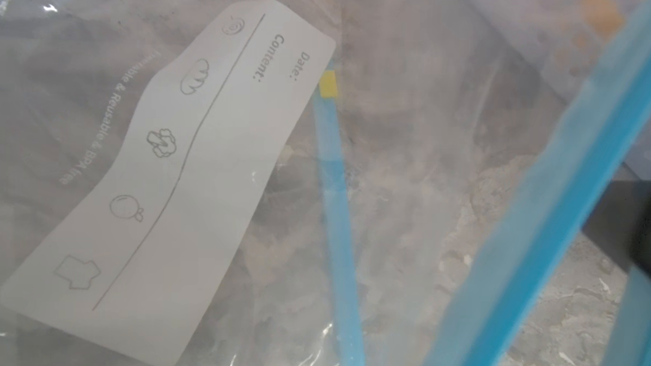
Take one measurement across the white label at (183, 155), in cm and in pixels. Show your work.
True size ≈ 17.1 cm
Endpoints: (82, 337), (271, 0)
Apparent size = sqrt((271 - 82)^2 + (337 - 0)^2) = 386 px
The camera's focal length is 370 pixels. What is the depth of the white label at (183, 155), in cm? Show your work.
Depth = focal length * true size / apparent size = 370 * 17.1 / 386 = 16.4 cm
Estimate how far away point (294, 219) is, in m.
0.182
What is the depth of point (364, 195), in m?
0.195
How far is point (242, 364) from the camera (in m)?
0.166
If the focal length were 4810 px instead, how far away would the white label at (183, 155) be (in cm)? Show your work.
Depth = focal length * true size / apparent size = 4810 * 17.1 / 386 = 213.1 cm
